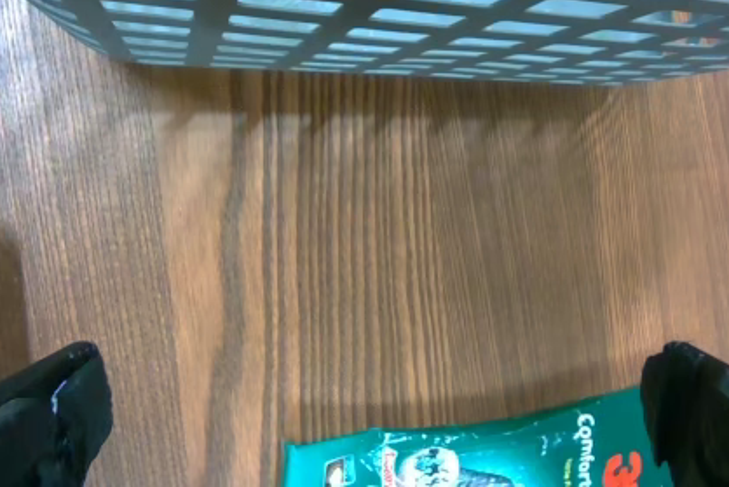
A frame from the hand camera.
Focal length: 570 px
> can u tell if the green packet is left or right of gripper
Right
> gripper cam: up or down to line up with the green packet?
Down
